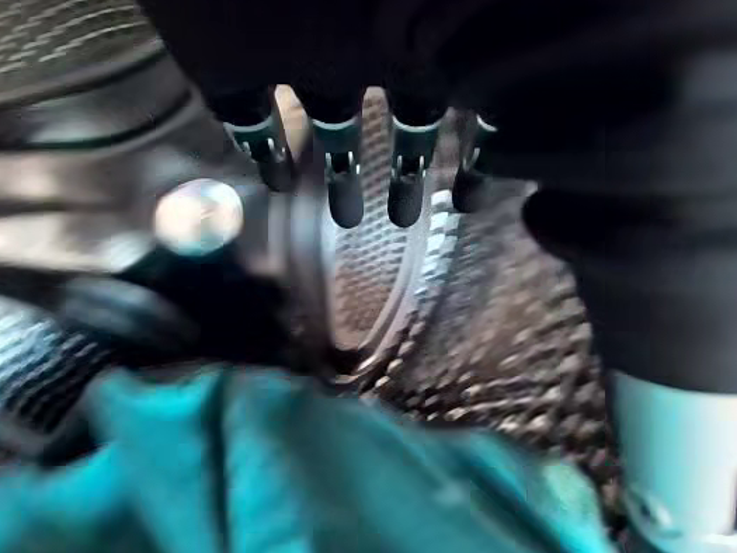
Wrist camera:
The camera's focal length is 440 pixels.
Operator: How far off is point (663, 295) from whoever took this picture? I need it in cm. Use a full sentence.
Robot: From the viewpoint of this photo, point (663, 295) is 9.1 centimeters away.
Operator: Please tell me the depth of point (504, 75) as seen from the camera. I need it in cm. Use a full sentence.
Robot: In this image, the depth of point (504, 75) is roughly 6.3 centimeters.
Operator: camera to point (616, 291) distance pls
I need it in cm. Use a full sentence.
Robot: The estimated depth of point (616, 291) from the camera is 9.0 centimeters.
